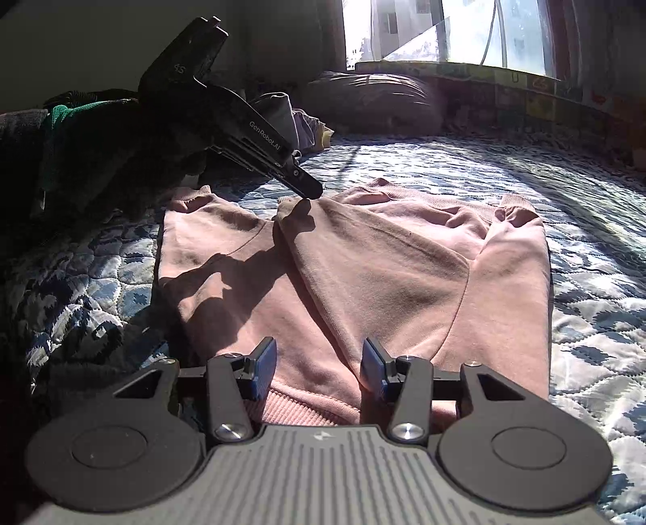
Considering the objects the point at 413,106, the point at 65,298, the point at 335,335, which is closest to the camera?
the point at 335,335

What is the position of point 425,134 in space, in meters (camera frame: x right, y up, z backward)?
(0.454, 0.588, -1.124)

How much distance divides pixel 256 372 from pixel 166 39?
223.8 centimetres

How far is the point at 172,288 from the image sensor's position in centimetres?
20.8

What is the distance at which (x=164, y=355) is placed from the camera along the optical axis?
0.169 metres

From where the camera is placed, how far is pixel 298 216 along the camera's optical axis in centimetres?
26.7

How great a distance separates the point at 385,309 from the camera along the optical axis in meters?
0.180

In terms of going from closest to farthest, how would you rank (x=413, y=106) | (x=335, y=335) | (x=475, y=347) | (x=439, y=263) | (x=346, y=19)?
(x=475, y=347), (x=335, y=335), (x=439, y=263), (x=413, y=106), (x=346, y=19)

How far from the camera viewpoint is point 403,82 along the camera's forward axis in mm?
1147

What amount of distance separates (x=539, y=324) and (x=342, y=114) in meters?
1.268

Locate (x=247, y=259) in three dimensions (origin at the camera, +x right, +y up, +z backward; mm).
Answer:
(-58, 11, -245)

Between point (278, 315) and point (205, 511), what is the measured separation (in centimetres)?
15.5

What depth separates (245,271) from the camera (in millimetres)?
231

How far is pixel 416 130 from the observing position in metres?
1.126

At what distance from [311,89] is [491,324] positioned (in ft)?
4.586

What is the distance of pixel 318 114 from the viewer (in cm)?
123.1

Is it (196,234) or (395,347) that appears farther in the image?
(196,234)

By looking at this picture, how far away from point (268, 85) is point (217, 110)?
2.206m

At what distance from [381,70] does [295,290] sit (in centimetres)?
180.5

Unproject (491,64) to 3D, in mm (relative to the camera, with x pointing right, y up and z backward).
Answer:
(935, 1125, -1122)

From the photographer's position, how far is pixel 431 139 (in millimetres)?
1046

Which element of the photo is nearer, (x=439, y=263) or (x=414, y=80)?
(x=439, y=263)
